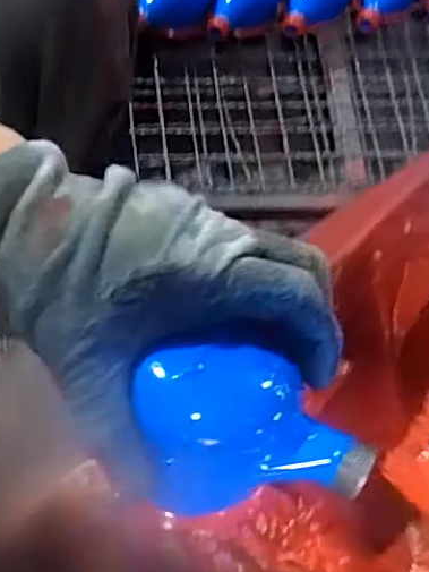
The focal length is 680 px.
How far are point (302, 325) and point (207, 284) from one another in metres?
0.044

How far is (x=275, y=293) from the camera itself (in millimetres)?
262

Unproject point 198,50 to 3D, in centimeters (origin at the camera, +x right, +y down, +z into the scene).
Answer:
(-2.6, -31.1, 94.0)

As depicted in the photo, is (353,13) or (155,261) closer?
(155,261)

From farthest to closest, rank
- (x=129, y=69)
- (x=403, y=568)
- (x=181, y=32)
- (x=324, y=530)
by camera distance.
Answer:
1. (x=181, y=32)
2. (x=324, y=530)
3. (x=403, y=568)
4. (x=129, y=69)

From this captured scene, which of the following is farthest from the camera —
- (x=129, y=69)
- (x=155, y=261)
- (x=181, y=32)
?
(x=181, y=32)

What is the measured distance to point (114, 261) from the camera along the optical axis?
254 mm

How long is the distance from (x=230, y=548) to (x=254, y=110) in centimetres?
50.8

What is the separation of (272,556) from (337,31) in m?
0.626

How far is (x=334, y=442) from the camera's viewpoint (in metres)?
0.273

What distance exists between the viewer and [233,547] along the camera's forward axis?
2.434 ft

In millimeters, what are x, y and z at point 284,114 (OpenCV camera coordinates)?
(79, -200, 843)

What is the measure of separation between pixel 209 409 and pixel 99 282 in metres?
0.065

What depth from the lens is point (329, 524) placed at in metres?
0.661

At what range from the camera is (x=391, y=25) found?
2.898ft

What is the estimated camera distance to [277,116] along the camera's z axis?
2.762 ft

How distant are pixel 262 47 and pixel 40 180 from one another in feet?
2.506

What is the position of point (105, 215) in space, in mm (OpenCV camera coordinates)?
(-42, -26, 261)

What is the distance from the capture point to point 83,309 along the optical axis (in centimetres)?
25.2

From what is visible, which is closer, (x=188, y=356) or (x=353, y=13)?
(x=188, y=356)

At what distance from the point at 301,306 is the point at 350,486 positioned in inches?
2.89

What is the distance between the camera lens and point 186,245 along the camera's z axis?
25.5 cm

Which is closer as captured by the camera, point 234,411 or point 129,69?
point 234,411
